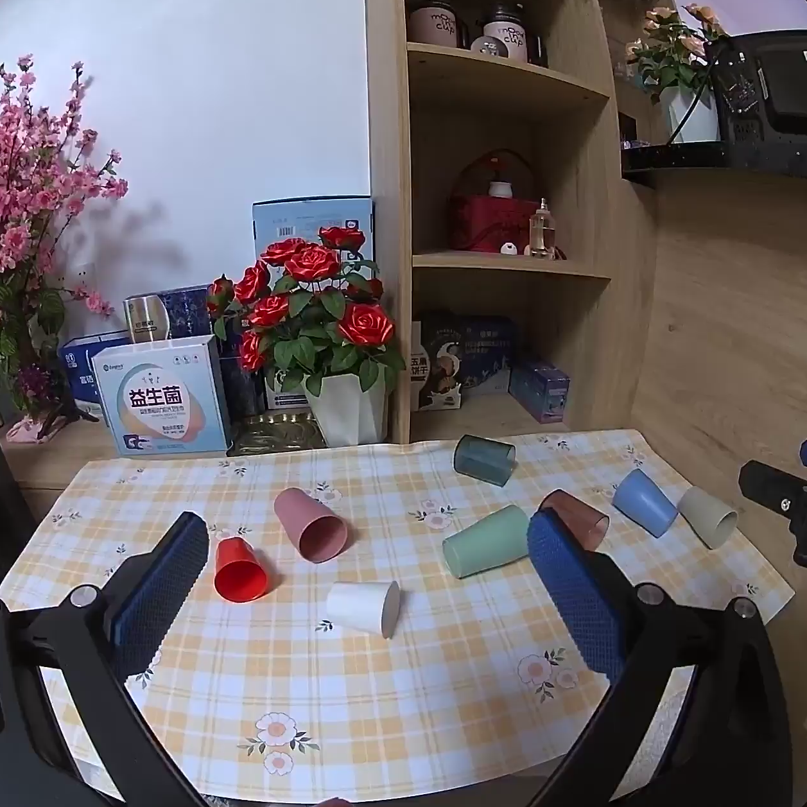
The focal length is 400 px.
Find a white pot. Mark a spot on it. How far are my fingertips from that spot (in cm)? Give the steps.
Where the fingertips would meet: pixel (364, 501), depth ~ 13.1 cm
White pot: pixel (352, 409), depth ~ 71.0 cm
Ahead = object depth - fingertip depth = 71.0 - 13.1 = 57.9 cm
Right of the fingertips ~ -2.2 cm
Down from the fingertips ~ -1.4 cm
Distance = sqrt(ahead**2 + right**2 + down**2) = sqrt(57.9**2 + (-2.2)**2 + (-1.4)**2) = 58.0 cm
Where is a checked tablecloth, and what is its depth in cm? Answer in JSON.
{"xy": [368, 679], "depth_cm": 33.2}
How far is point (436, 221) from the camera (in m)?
0.90
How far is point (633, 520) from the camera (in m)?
0.51
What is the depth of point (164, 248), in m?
0.89
